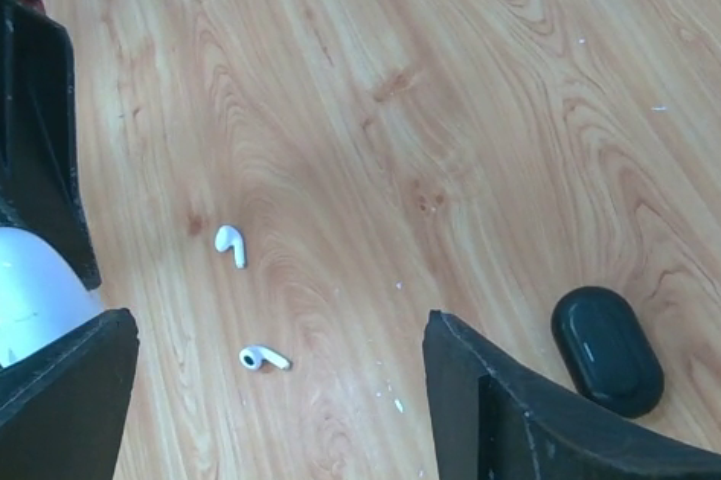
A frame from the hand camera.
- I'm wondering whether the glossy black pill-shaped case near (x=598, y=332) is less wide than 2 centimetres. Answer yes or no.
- no
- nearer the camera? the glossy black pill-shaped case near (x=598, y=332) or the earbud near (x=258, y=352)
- Out of the glossy black pill-shaped case near (x=598, y=332) and the earbud near (x=258, y=352), closest to the camera is the glossy black pill-shaped case.
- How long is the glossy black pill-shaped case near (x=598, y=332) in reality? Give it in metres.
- From one end to the other, the glossy black pill-shaped case near (x=598, y=332) is roughly 0.065 metres.
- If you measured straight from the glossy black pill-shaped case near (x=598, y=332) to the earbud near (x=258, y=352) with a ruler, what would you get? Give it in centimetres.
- The distance separating the glossy black pill-shaped case near (x=598, y=332) and the earbud near (x=258, y=352) is roughly 19.7 centimetres.
